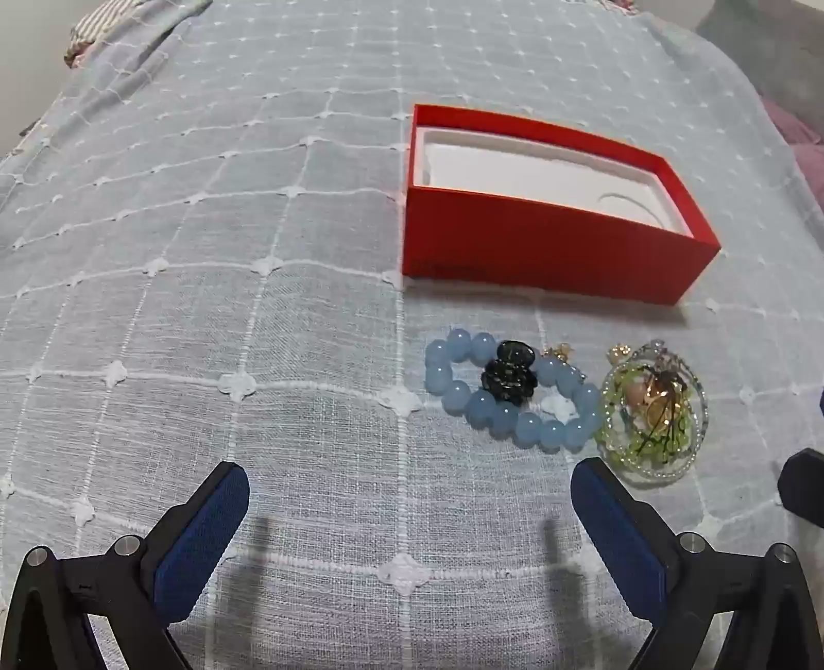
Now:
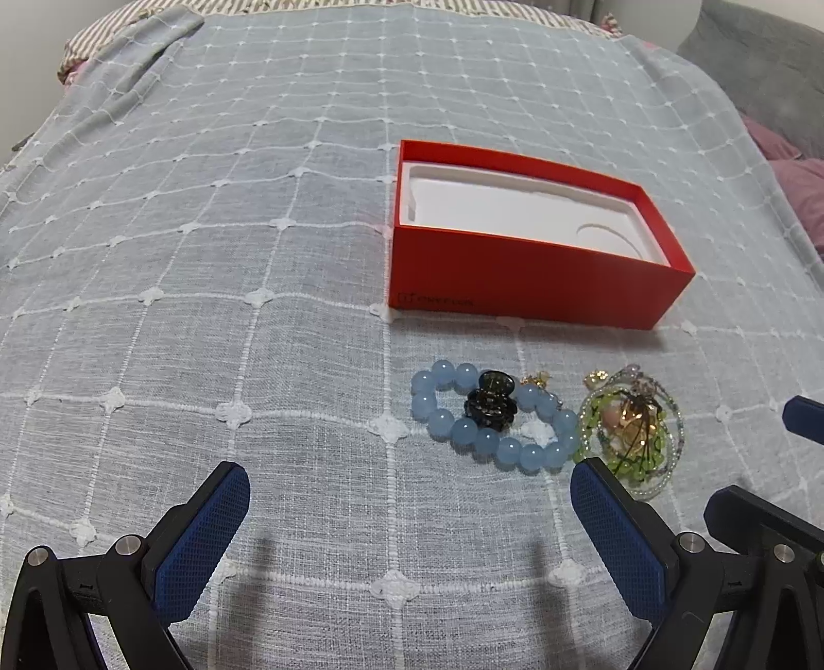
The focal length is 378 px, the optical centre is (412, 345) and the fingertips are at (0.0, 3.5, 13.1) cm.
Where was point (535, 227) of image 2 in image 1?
[555, 194]
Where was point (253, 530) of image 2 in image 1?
[255, 509]
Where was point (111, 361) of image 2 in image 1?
[113, 334]
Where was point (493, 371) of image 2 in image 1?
[512, 342]
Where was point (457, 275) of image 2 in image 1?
[474, 240]
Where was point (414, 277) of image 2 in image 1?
[429, 242]
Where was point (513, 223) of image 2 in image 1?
[532, 189]
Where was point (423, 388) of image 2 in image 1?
[438, 358]
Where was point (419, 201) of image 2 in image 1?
[434, 165]
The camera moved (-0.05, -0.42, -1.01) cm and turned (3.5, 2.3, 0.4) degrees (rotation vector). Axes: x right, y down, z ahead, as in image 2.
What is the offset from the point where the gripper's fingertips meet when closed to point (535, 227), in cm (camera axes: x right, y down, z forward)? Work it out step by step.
Match in image 1: (555, 194)
Lens distortion: too large to triangulate
Depth ≈ 20.7 cm
Right of the camera ≈ 7.3 cm
Down from the camera ≈ -7.0 cm
Offset = (right, down, depth) - fingertips = (7.3, -7.0, 20.7) - (0.0, 3.5, 13.1) = (7.3, -10.5, 7.6) cm
Between the fingers? no
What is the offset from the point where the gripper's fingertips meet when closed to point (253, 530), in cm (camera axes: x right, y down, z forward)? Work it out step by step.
Match in image 1: (255, 509)
Lens distortion: too large to triangulate
Depth ≈ 12.8 cm
Right of the camera ≈ -6.3 cm
Down from the camera ≈ 7.4 cm
Offset = (right, down, depth) - fingertips = (-6.3, 7.4, 12.8) - (0.0, 3.5, 13.1) = (-6.3, 3.9, -0.3) cm
Between the fingers? no
